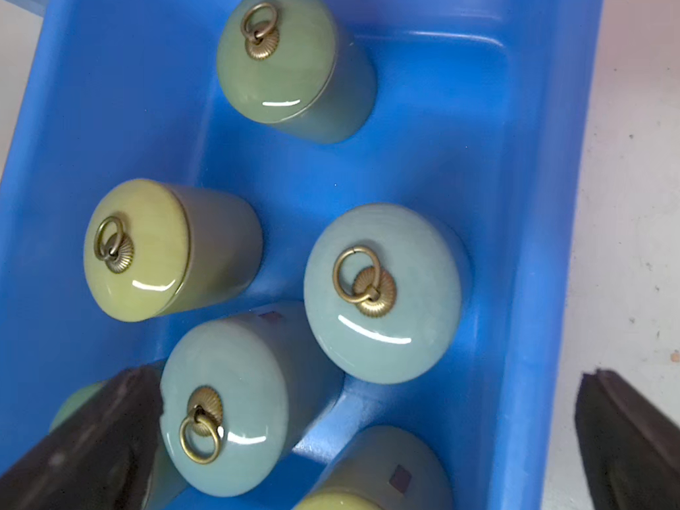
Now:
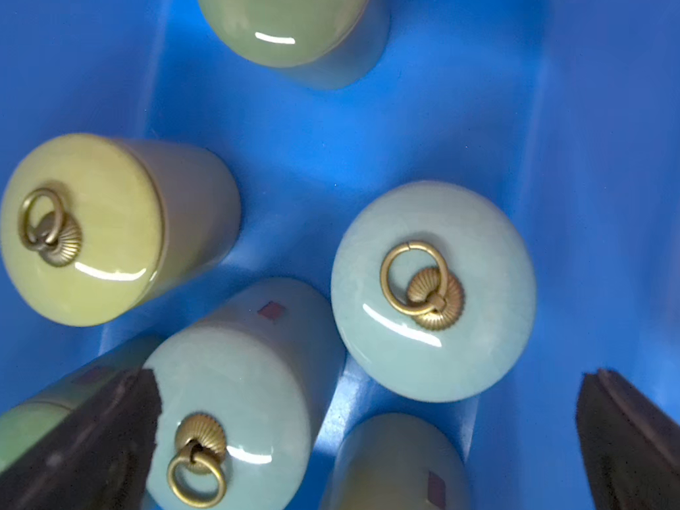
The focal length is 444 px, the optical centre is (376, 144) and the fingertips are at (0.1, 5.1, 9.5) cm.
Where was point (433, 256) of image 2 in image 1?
[371, 257]
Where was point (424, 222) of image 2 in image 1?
[366, 231]
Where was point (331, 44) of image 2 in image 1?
[309, 102]
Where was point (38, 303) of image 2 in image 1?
[102, 301]
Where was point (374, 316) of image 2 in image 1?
[330, 307]
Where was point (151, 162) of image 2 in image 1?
[186, 198]
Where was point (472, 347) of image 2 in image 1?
[404, 331]
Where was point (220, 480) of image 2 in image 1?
[216, 442]
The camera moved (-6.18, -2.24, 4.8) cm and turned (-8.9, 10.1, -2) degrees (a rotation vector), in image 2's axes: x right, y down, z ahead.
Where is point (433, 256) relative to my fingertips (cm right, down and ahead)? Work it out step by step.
Match in image 1: (371, 257)
Lens distortion: small
Corrected for the turn = (371, 257) rotated by (8.9, -10.1, 2) degrees = (290, 185)
Disparity in x = 290 - 433 = -143 px
Pixels from centre = 290 - 376 = -86 px
Depth = (focal length * move right - pixels from centre * move ahead) / disparity = (444 * (-6.18) - (-86) * 4.8) / (-143) = (-2743.92 - (-412.8)) / (-143) = -2331.12 / (-143) = 16.3 cm
Right of the camera: about 2.1 cm
Down from the camera: about 3.8 cm
Offset = (right, down, depth) - fingertips = (2.1, 3.8, 16.3) - (0.1, 5.1, 9.5) = (2.0, -1.3, 6.8) cm
Between the fingers? no
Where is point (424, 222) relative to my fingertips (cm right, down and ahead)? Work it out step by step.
Match in image 1: (366, 231)
Lens distortion: small
Corrected for the turn = (366, 231) rotated by (8.9, -10.1, 2) degrees = (285, 160)
Disparity in x = 285 - 424 = -139 px
Pixels from centre = 285 - 376 = -91 px
Depth = (focal length * move right - pixels from centre * move ahead) / disparity = (444 * (-6.18) - (-91) * 4.8) / (-139) = (-2743.92 - (-436.8)) / (-139) = -2307.12 / (-139) = 16.6 cm
Right of the camera: about 1.8 cm
Down from the camera: about 2.7 cm
Offset = (right, down, depth) - fingertips = (1.8, 2.7, 16.6) - (0.1, 5.1, 9.5) = (1.7, -2.4, 7.1) cm
Between the fingers? no
